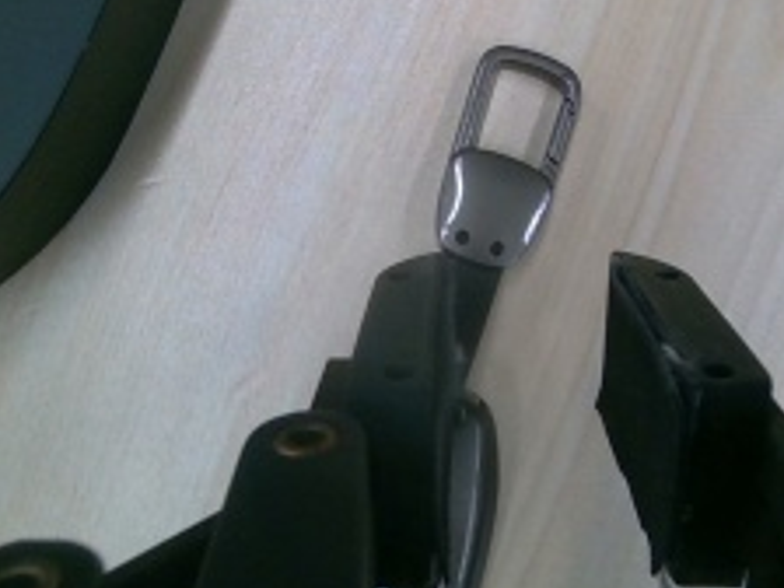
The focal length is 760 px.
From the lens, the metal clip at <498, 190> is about 6 inches away.
